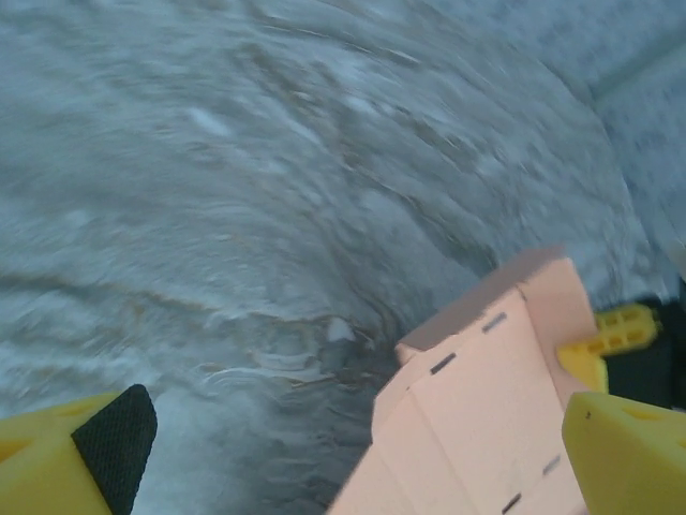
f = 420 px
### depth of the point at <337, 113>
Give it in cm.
Estimated at 37.9 cm.

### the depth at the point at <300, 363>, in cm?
It's roughly 28.0 cm from the lens.

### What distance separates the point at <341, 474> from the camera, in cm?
26.9 cm or so.

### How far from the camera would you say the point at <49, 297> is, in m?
Maybe 0.218 m.

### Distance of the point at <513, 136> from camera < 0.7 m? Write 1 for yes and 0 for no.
1

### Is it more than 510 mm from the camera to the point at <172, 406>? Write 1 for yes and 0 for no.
0

